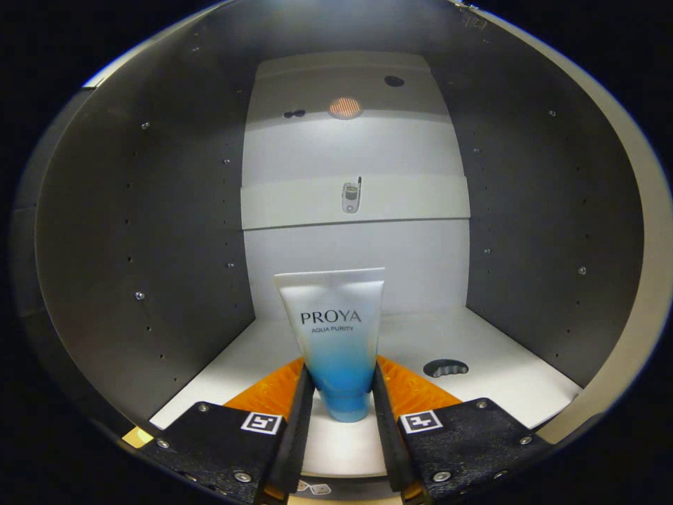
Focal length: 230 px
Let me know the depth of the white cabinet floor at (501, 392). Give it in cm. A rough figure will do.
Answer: 11 centimetres or so.
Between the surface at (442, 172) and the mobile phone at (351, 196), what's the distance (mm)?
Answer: Around 142 millimetres.
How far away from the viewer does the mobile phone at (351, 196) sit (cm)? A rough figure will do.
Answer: 30 centimetres or so.
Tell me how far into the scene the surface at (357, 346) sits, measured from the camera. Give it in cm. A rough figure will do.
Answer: I'd estimate 10 centimetres.
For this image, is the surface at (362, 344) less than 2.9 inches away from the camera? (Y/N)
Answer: N
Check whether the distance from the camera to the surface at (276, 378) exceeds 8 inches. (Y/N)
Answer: N
